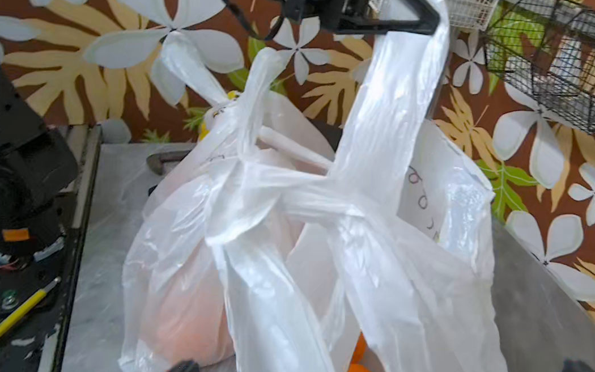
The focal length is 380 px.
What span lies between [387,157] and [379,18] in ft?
0.342

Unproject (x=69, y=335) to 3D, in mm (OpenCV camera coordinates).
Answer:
(-236, 149, 485)

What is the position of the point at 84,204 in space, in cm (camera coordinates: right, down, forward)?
(-30.2, 2.3, 64.8)

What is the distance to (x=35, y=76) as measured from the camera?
743mm

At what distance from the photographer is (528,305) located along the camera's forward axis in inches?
22.20

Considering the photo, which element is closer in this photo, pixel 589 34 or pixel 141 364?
pixel 141 364

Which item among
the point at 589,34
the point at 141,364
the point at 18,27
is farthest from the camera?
the point at 18,27

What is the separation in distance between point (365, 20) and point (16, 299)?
47.5cm

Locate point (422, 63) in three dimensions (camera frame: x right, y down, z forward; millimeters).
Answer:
(96, -87, 274)

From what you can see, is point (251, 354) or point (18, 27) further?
point (18, 27)

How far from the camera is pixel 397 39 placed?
27.8 centimetres

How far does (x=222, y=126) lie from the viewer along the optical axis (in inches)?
21.29

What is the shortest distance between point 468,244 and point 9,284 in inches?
20.22

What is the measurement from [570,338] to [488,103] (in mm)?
471

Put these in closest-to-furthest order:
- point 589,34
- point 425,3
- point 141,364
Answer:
point 425,3 < point 141,364 < point 589,34

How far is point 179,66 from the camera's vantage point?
59.3 cm

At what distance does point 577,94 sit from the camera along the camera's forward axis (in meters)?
0.548

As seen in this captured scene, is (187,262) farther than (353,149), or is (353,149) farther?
(187,262)

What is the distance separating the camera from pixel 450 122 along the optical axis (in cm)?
90.7

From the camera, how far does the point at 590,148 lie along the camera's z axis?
0.562 meters

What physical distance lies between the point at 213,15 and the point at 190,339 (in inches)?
21.50

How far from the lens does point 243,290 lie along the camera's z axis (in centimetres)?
19.0

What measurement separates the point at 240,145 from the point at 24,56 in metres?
0.475
